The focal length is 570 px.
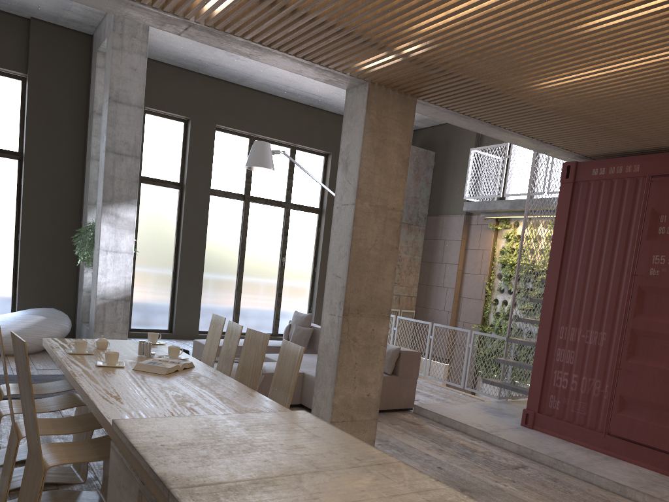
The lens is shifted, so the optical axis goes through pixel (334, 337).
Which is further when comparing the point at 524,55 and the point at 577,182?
the point at 577,182

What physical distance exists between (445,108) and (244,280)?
769cm

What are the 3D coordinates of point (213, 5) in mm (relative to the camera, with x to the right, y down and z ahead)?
(-763, -2089, 3608)

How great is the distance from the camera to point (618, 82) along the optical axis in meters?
4.14

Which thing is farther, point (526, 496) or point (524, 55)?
point (526, 496)

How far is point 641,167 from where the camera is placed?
19.0 feet

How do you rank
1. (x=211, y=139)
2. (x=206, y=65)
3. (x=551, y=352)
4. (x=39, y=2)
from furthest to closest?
(x=211, y=139) → (x=206, y=65) → (x=39, y=2) → (x=551, y=352)

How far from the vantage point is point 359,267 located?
4943 millimetres

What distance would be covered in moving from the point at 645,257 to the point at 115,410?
5194 mm

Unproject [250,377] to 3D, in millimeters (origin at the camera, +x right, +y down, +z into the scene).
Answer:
(-620, 296, 4230)

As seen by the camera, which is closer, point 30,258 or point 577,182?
point 577,182

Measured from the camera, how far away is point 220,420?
2769mm

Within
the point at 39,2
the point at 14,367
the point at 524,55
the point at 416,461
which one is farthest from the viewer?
the point at 39,2

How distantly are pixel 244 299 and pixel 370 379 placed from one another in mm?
7569

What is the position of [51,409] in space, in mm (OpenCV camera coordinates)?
(-1934, 492, 3911)

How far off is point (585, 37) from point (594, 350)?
3.56 m

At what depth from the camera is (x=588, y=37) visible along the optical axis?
11.4 feet

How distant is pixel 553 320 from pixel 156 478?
562 centimetres

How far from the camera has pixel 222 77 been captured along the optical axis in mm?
11004

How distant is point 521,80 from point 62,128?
8013 millimetres

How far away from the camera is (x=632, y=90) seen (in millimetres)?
4274

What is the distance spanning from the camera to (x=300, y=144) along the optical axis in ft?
40.2

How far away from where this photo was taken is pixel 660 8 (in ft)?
10.0
